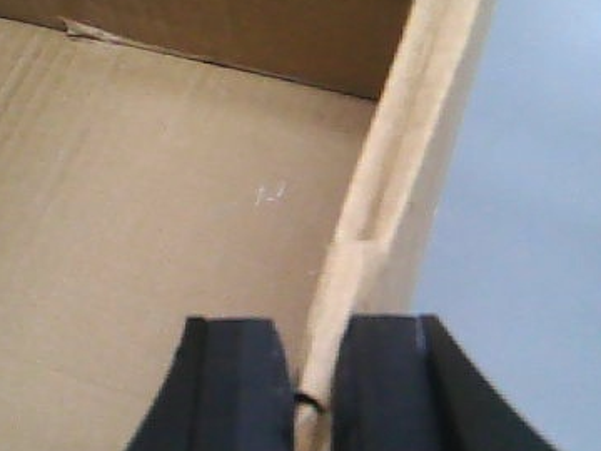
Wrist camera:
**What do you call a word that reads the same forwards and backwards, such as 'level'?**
A palindrome

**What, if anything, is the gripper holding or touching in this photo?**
Its dark fingers are positioned on either side of the edge of a brown cardboard box.

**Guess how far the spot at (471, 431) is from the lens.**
9.0 cm

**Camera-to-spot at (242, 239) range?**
33.0 cm

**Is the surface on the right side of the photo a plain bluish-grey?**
Yes, plain bluish-grey.

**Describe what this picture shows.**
A close-up looks down into an open brown cardboard box, with two dark gripper fingers at its edge and a plain bluish-grey surface to the right.

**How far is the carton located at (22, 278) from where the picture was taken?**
33.0 cm

